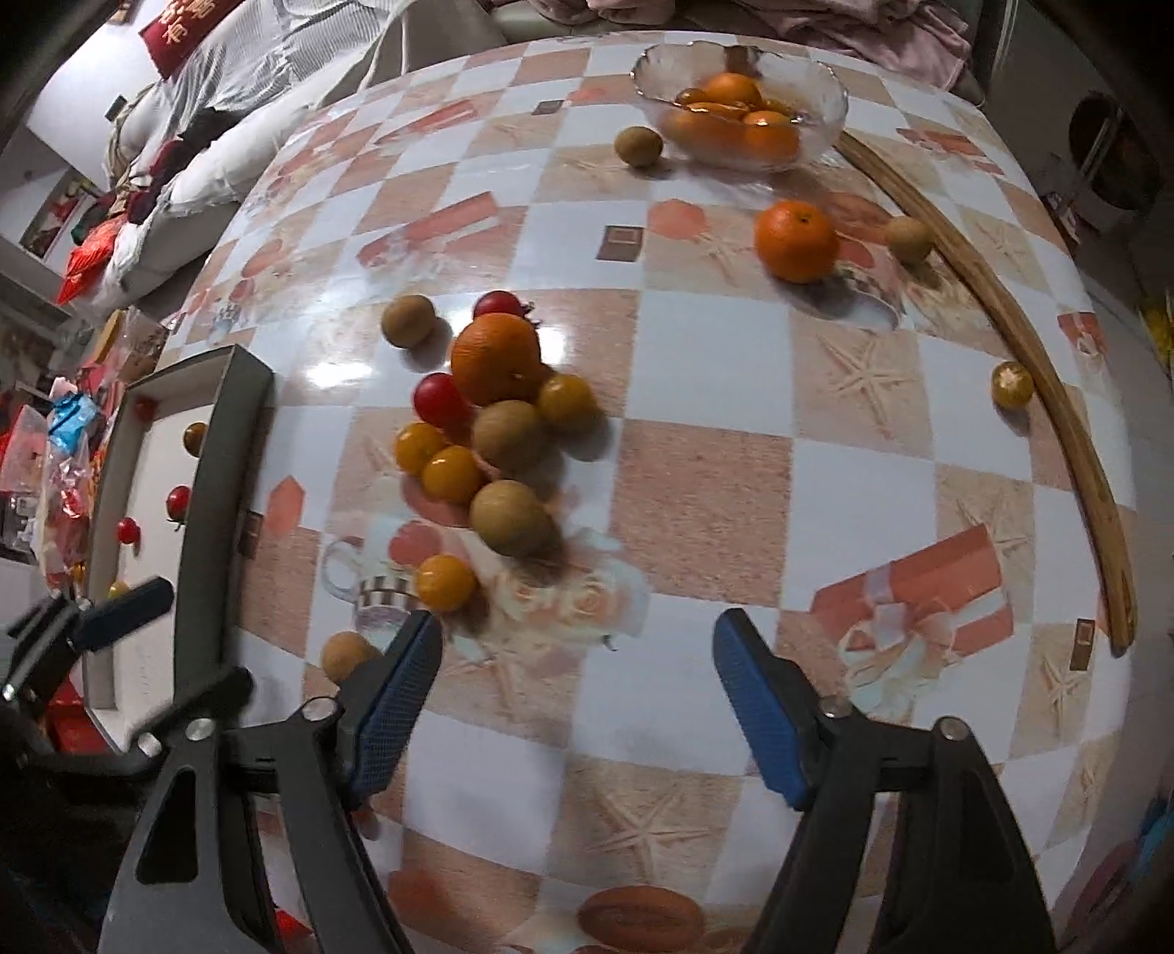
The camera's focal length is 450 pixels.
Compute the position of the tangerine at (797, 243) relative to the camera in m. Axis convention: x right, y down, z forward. (0.090, -0.105, 0.145)
